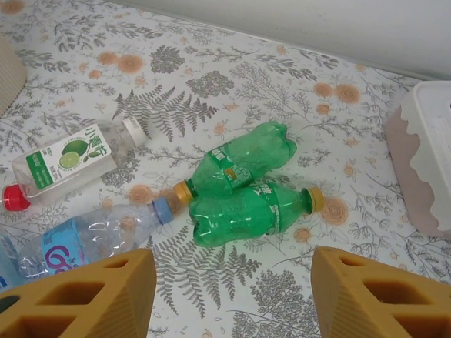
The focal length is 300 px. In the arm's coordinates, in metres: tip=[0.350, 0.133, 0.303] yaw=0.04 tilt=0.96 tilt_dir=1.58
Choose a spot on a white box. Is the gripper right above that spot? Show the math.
White box: at (439, 153)
Spot straight below the gripper: (223, 302)
Gap right in the picture ≈ 0.249 m
Gap up in the picture ≈ 0.150 m
Picture right, in the arm's axes = (cos(yaw), sin(yaw)) = (cos(0.04), sin(0.04)) = (0.999, 0.040)
Picture up, in the arm's axes = (-sin(yaw), cos(yaw)) = (-0.040, 0.999)
Move = gap right × picture right + gap up × picture up = 0.249 × (0.999, 0.040) + 0.150 × (-0.040, 0.999) = (0.243, 0.160) m
Target = tip + move = (0.350, 0.133) + (0.243, 0.160) = (0.593, 0.293) m
Length of the move = √(0.243² + 0.160²) = 0.291 m
Lined up (within 0.02 m)? 0.291 ≥ 0.02, so no
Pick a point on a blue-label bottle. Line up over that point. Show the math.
Blue-label bottle: at (85, 242)
Spot straight below the gripper: (223, 302)
Gap right in the picture ≈ -0.149 m
Gap up in the picture ≈ 0.057 m
Picture right, in the arm's axes = (cos(yaw), sin(yaw)) = (cos(0.04), sin(0.04)) = (0.999, 0.040)
Picture up, in the arm's axes = (-sin(yaw), cos(yaw)) = (-0.040, 0.999)
Move = gap right × picture right + gap up × picture up = -0.149 × (0.999, 0.040) + 0.057 × (-0.040, 0.999) = (-0.151, 0.051) m
Target = tip + move = (0.350, 0.133) + (-0.151, 0.051) = (0.199, 0.184) m
Length of the move = √((-0.151)² + 0.051²) = 0.159 m
Lined up to begin with (within 0.02 m)? 0.159 ≥ 0.02, so no
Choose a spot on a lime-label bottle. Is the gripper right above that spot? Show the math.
Lime-label bottle: at (61, 161)
Spot straight below the gripper: (223, 302)
Gap right in the picture ≈ -0.200 m
Gap up in the picture ≈ 0.155 m
Picture right, in the arm's axes = (cos(yaw), sin(yaw)) = (cos(0.04), sin(0.04)) = (0.999, 0.040)
Picture up, in the arm's axes = (-sin(yaw), cos(yaw)) = (-0.040, 0.999)
Move = gap right × picture right + gap up × picture up = -0.200 × (0.999, 0.040) + 0.155 × (-0.040, 0.999) = (-0.206, 0.147) m
Target = tip + move = (0.350, 0.133) + (-0.206, 0.147) = (0.144, 0.280) m
Length of the move = √((-0.206)² + 0.147²) = 0.253 m
Lined up (within 0.02 m)? 0.253 ≥ 0.02, so no
